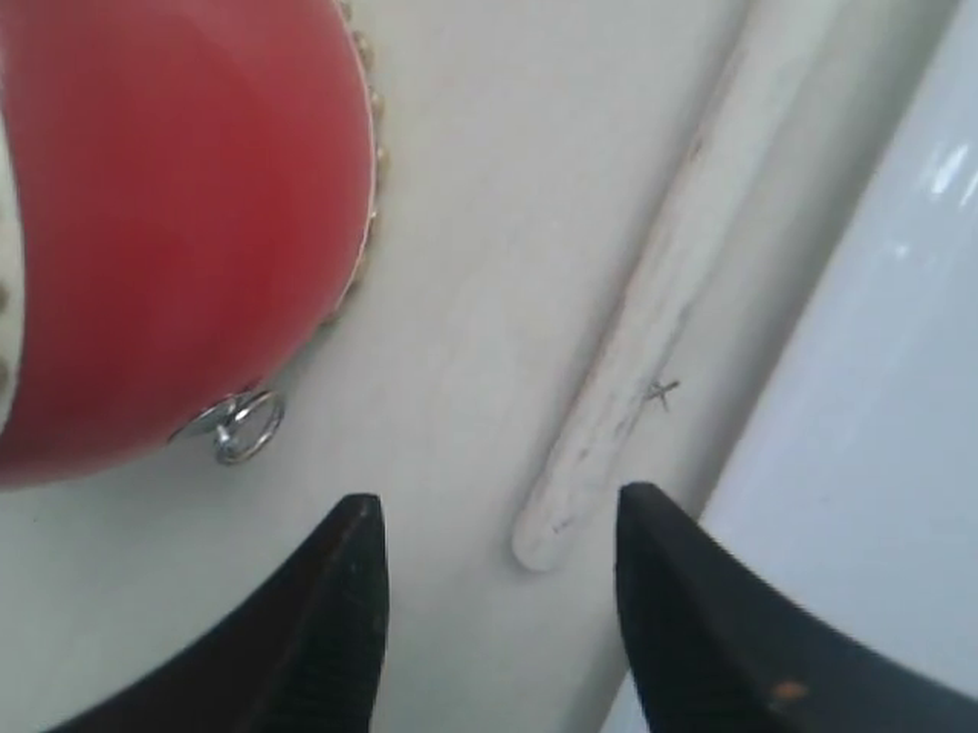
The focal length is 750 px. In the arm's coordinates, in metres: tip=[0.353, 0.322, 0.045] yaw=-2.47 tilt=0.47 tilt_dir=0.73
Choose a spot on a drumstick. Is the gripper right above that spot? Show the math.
Drumstick: at (642, 338)
Spot straight below the gripper: (607, 407)
Gap right in the image ≈ 0.006 m
Gap up in the image ≈ 0.017 m
Image right, in the arm's axes = (cos(yaw), sin(yaw)) = (cos(-2.47), sin(-2.47)) = (-0.783, -0.622)
Image up, in the arm's axes = (-sin(yaw), cos(yaw)) = (0.622, -0.783)
Move = gap right * image right + gap up * image up = 0.006 * (-0.783, -0.622) + 0.017 * (0.622, -0.783) = (0.006, -0.017) m
Target = tip + move = (0.353, 0.322) + (0.006, -0.017) = (0.359, 0.305) m
Length of the move = sqrt(0.006^2 + (-0.017)^2) = 0.018 m
Lined up (within 0.02 m)? 0.018 < 0.02, so yes
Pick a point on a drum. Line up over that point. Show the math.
Drum: at (155, 229)
Spot straight below the gripper: (607, 407)
Gap right in the image ≈ -0.050 m
Gap up in the image ≈ 0.048 m
Image right, in the arm's axes = (cos(yaw), sin(yaw)) = (cos(-2.47), sin(-2.47)) = (-0.783, -0.622)
Image up, in the arm's axes = (-sin(yaw), cos(yaw)) = (0.622, -0.783)
Move = gap right * image right + gap up * image up = -0.050 * (-0.783, -0.622) + 0.048 * (0.622, -0.783) = (0.069, -0.006) m
Target = tip + move = (0.353, 0.322) + (0.069, -0.006) = (0.422, 0.316) m
Length of the move = sqrt(0.069^2 + (-0.006)^2) = 0.069 m
Lined up before the move (within 0.02 m)? 0.069 >= 0.02, so no
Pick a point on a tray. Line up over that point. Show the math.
Tray: at (894, 460)
Spot straight below the gripper: (607, 407)
Gap right in the image ≈ 0.057 m
Gap up in the image ≈ 0.002 m
Image right, in the arm's axes = (cos(yaw), sin(yaw)) = (cos(-2.47), sin(-2.47)) = (-0.783, -0.622)
Image up, in the arm's axes = (-sin(yaw), cos(yaw)) = (0.622, -0.783)
Move = gap right * image right + gap up * image up = 0.057 * (-0.783, -0.622) + 0.002 * (0.622, -0.783) = (-0.043, -0.037) m
Target = tip + move = (0.353, 0.322) + (-0.043, -0.037) = (0.310, 0.285) m
Length of the move = sqrt((-0.043)^2 + (-0.037)^2) = 0.057 m
Lined up before the move (within 0.02 m)? 0.057 >= 0.02, so no
